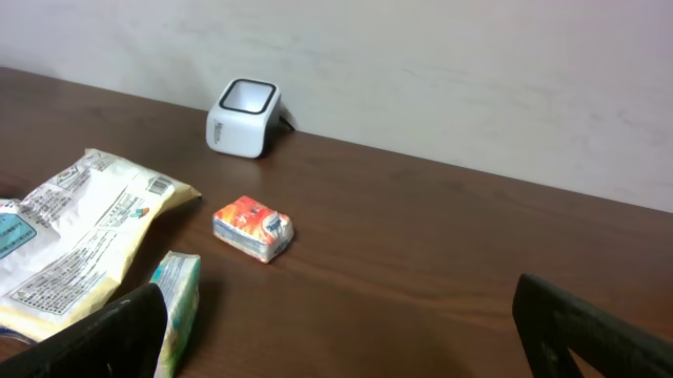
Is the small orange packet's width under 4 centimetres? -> No.
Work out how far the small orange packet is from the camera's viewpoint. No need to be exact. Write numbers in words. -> Thirty-three centimetres.
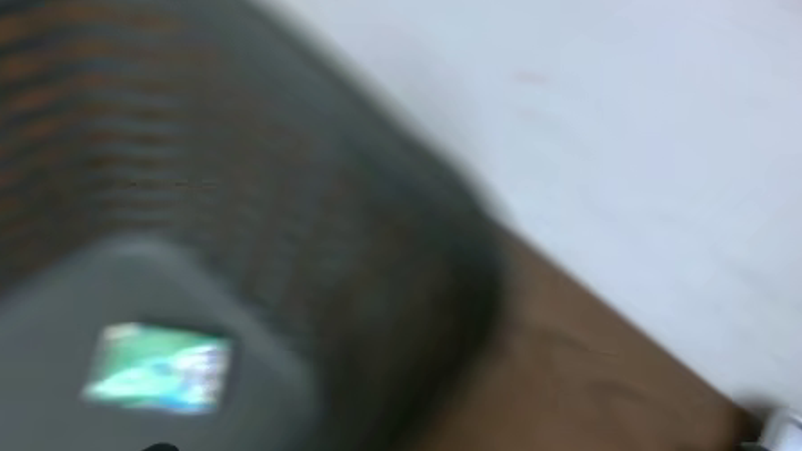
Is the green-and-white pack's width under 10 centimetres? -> Yes.
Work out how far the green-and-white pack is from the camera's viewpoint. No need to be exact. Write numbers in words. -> Forty-three centimetres.
